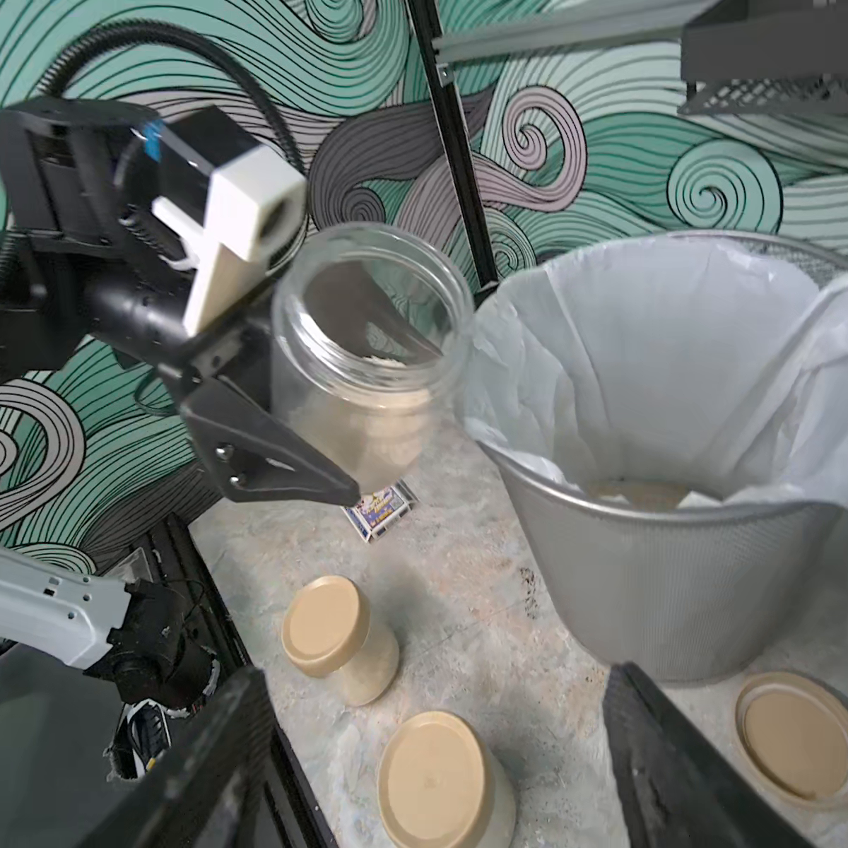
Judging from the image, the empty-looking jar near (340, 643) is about 12.5 cm long.
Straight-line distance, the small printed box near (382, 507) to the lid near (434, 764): 33.4 cm.
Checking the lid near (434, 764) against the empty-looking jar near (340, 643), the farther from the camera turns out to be the empty-looking jar.
